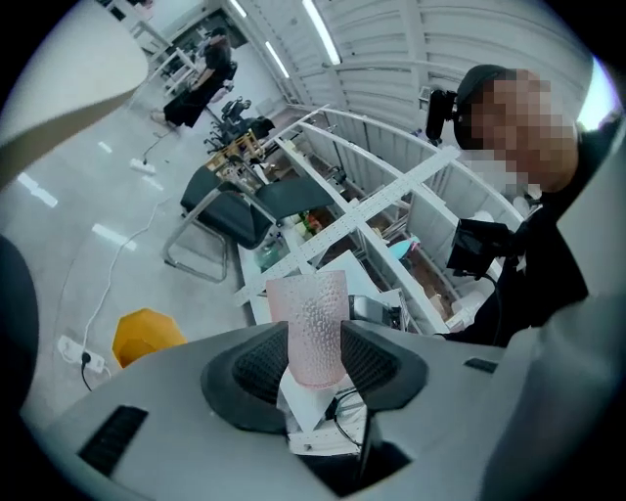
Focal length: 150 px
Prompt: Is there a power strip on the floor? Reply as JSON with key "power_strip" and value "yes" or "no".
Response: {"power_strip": "yes"}

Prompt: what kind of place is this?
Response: Indoor workshop or lab

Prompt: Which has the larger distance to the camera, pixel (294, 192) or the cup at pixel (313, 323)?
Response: Pixel (294, 192)

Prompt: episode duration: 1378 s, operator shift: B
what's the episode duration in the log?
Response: The episode duration is 1378 s.

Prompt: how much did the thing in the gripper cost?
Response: Can't tell from a photo.

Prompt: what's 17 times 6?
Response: 17 times 6 is 102.

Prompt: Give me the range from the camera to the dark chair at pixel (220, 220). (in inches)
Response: Approx. 25.6 in

